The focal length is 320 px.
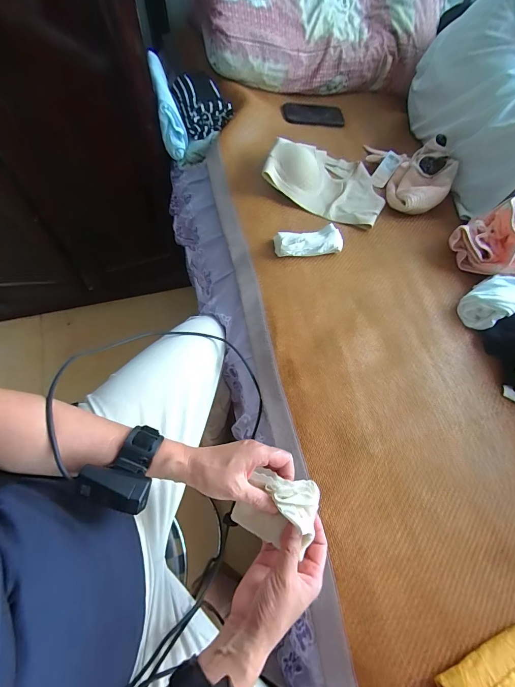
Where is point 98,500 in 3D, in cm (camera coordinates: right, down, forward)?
(-15.5, 15.4, 30.9)

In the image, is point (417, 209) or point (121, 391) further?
point (417, 209)

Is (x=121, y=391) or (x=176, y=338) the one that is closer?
(x=121, y=391)

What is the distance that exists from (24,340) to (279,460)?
113.1 cm

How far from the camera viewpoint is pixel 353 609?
396 mm

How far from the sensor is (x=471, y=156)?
2.461ft

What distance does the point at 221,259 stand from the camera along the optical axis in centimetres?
69.9

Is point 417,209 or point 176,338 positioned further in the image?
point 417,209

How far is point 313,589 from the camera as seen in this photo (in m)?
0.33

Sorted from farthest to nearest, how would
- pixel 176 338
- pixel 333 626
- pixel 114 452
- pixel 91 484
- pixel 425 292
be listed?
pixel 425 292
pixel 176 338
pixel 333 626
pixel 114 452
pixel 91 484

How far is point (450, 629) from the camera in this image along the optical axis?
0.39 m

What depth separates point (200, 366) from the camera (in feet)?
1.85

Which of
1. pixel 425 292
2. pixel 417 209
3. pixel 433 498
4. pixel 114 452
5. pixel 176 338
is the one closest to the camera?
pixel 114 452

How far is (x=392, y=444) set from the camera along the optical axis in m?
0.49

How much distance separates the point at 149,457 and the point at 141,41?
3.022 ft

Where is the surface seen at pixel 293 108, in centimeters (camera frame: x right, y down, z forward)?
(10.7, -68.0, 93.2)

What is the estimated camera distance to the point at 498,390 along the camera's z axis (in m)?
0.55

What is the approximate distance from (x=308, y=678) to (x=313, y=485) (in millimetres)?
301

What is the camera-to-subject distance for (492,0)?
0.70 m

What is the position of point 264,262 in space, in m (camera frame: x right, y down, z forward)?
(0.015, -0.169, 0.666)

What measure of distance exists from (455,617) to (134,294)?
4.037 feet

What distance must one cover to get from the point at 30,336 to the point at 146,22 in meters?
0.96

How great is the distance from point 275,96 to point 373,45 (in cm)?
31.2
